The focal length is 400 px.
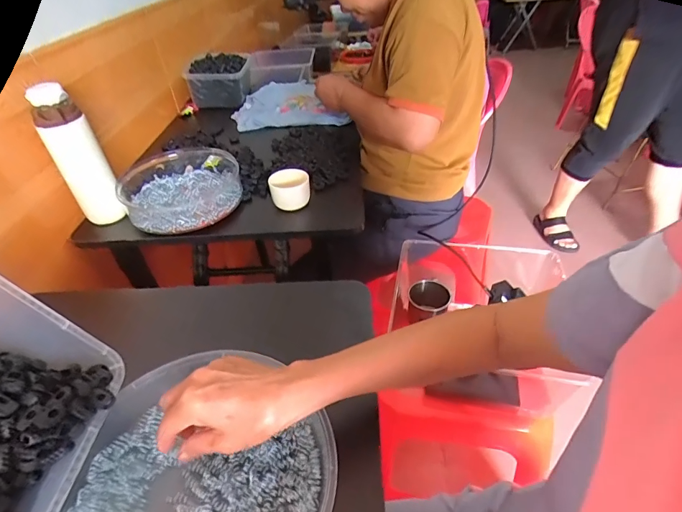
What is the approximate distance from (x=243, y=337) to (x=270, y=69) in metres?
1.58

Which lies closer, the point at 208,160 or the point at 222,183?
the point at 222,183

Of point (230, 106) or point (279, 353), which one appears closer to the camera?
point (279, 353)

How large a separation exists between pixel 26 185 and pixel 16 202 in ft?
0.10

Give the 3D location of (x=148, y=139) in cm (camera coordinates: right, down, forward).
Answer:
(-53.8, -32.4, 111.6)

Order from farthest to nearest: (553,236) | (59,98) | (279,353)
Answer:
(553,236)
(59,98)
(279,353)

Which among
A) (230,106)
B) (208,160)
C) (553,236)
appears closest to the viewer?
(208,160)

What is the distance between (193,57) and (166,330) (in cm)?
96.4

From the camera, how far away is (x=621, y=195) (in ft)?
6.22

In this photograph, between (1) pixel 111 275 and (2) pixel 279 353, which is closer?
(2) pixel 279 353

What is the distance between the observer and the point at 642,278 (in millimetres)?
238

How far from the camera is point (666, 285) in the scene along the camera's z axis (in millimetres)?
223

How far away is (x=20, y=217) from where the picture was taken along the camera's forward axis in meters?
0.63

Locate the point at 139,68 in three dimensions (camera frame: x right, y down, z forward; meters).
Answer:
(-0.502, -0.467, 0.997)

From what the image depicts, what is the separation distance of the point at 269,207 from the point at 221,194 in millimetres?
87

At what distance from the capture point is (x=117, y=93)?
101.4 centimetres

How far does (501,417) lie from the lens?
2.251 ft

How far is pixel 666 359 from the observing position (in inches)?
8.01

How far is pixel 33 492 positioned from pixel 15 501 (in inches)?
0.46

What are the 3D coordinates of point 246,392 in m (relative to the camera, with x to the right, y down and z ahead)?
(-0.075, 0.107, 0.315)

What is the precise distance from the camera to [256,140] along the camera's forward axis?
36.63 inches

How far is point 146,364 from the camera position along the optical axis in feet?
1.55

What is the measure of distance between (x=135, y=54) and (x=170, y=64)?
0.326 feet
